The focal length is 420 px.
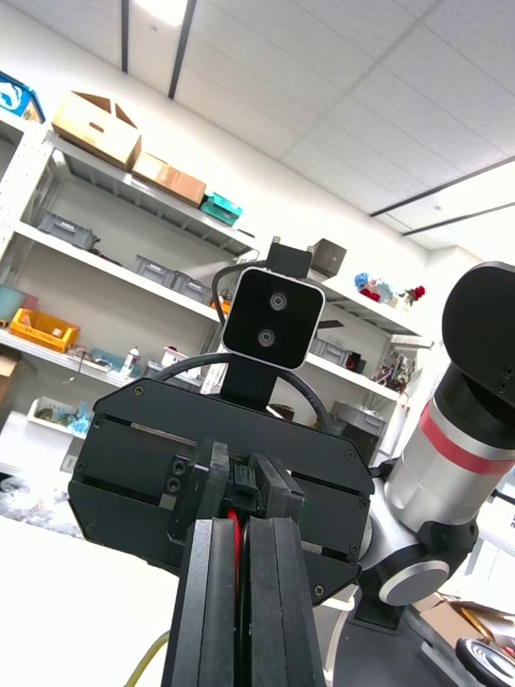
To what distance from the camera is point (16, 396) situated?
2.390m

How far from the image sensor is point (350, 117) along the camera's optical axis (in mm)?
2511

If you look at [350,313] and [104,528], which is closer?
[104,528]

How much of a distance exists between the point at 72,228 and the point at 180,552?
91.79 inches

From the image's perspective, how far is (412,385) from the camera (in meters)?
3.003

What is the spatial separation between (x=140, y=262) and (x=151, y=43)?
133.2 cm

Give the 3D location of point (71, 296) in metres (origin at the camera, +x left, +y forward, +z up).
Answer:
(1.121, 2.577, 0.278)

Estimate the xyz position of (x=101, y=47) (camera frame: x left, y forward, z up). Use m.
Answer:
(0.963, 2.629, 1.861)

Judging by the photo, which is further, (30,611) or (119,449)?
(30,611)

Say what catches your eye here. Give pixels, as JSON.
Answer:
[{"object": "red wire", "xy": [237, 542]}]

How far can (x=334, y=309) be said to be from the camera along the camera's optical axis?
10.501 feet

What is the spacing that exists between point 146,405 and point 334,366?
2.609 m

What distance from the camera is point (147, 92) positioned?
2.834 meters

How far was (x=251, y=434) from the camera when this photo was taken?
176 millimetres

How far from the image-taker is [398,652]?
221.0 cm

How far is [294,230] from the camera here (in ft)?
10.453

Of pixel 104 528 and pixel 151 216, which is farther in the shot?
pixel 151 216

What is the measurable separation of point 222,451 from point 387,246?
3.586m
